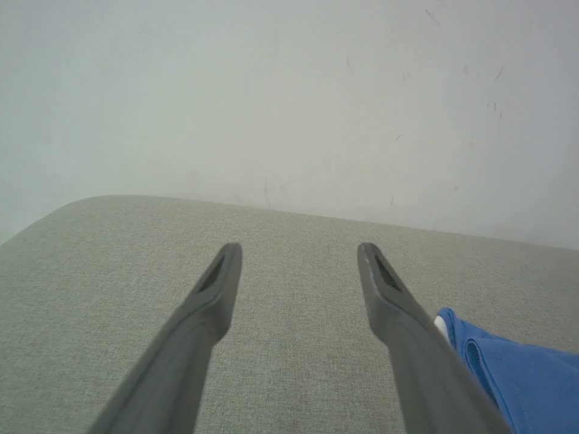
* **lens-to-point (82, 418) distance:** 189 millimeters
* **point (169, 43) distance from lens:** 484 millimeters
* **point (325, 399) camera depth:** 205 millimeters
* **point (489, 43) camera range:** 448 millimeters
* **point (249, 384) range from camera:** 210 millimeters
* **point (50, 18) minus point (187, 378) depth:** 404 millimeters
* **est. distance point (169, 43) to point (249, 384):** 511 millimeters
